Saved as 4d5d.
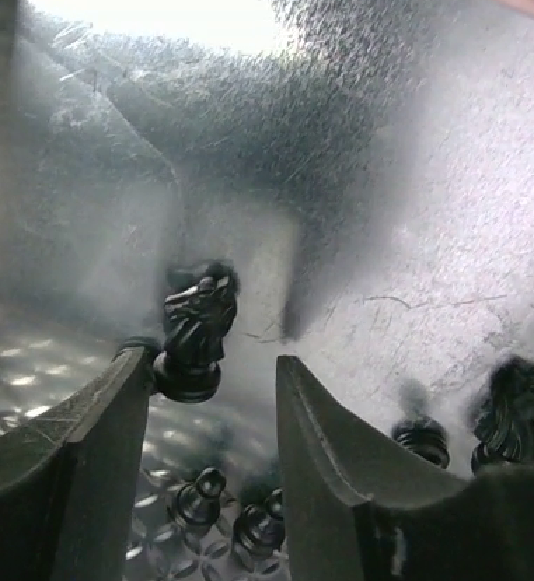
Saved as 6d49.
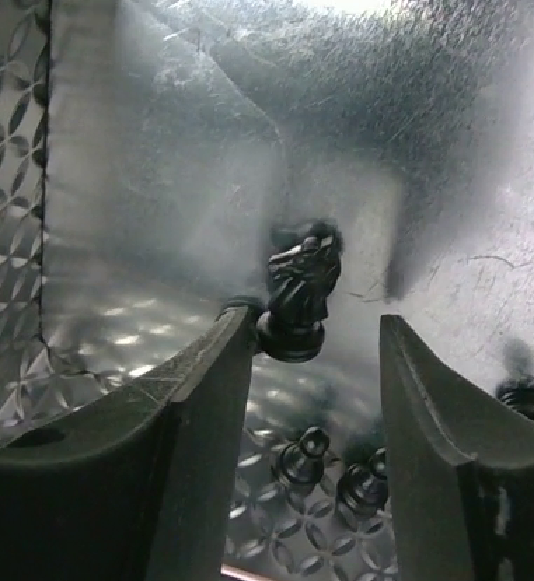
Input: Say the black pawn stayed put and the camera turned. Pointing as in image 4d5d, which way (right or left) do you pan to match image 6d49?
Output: left
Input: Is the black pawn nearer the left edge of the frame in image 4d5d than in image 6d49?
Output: yes
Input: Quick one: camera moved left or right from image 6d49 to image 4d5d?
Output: right
